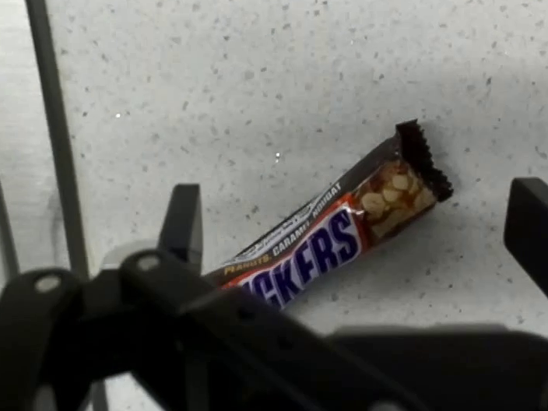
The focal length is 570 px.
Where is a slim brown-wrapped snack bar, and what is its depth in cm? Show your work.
Location: (392, 186)
Edge pixels: (311, 199), (356, 257)
Size in the image = √((356 − 311)² + (257 − 199)²) = 73 px
True size ≈ 2.8 cm
Depth = focal length × true size / size in the image = 570 × 2.8 / 73 = 21.9 cm
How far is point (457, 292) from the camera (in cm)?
24.3
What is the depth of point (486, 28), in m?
0.21
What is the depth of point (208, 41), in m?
0.22
